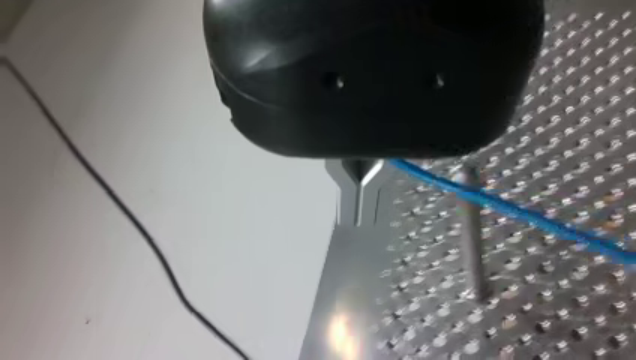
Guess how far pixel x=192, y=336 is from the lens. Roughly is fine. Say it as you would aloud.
thirty-six centimetres
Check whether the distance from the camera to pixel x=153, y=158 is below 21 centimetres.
no
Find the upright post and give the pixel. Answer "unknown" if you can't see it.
x=471, y=231
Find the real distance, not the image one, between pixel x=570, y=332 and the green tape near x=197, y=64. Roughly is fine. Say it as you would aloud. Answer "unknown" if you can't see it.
unknown
